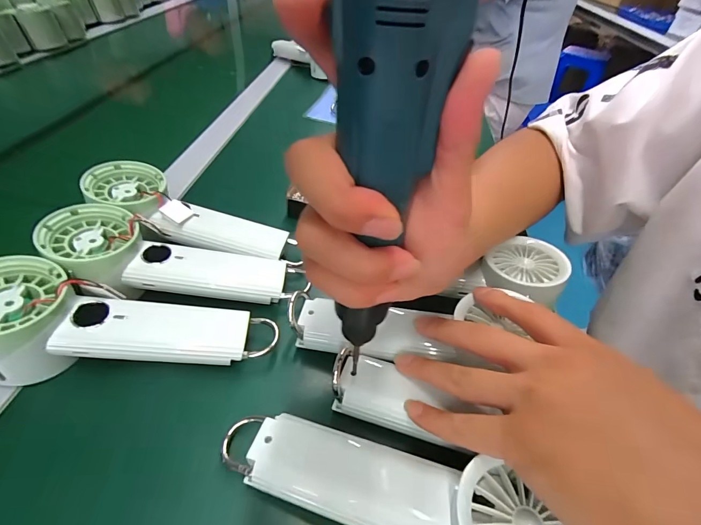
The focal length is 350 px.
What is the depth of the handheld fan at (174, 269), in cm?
28.4
